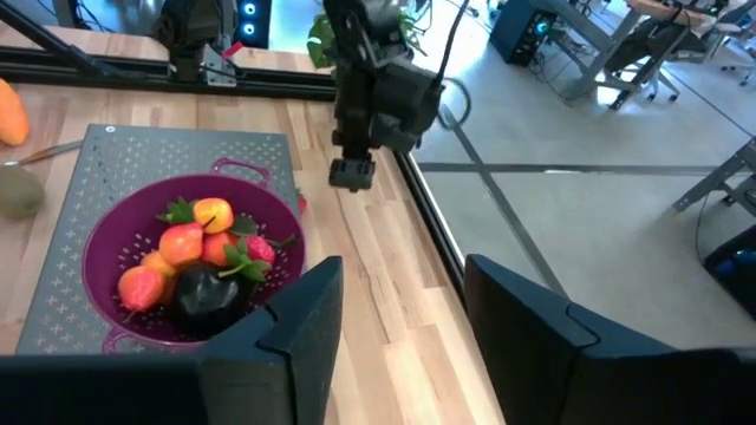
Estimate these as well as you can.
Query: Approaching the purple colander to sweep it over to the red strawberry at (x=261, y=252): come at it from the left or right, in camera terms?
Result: left
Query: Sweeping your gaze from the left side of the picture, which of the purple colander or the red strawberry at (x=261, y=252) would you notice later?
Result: the red strawberry
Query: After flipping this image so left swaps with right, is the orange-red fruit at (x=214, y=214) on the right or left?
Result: right
